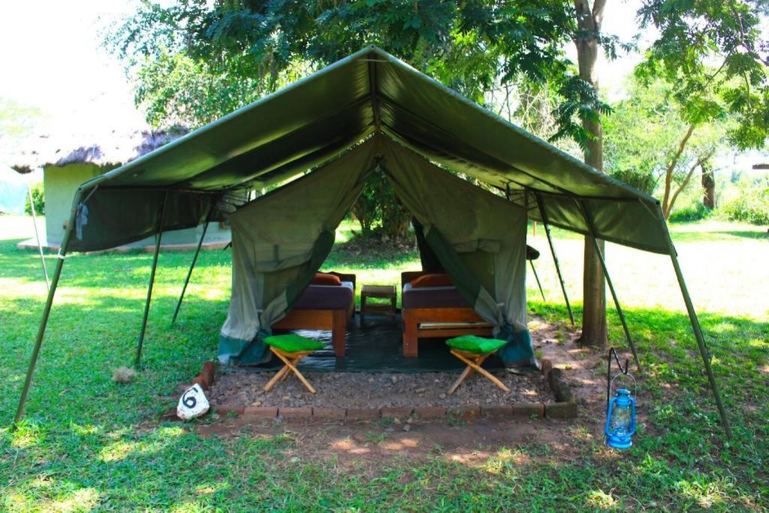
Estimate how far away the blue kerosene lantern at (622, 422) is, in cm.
380.1
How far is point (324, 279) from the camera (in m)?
6.520
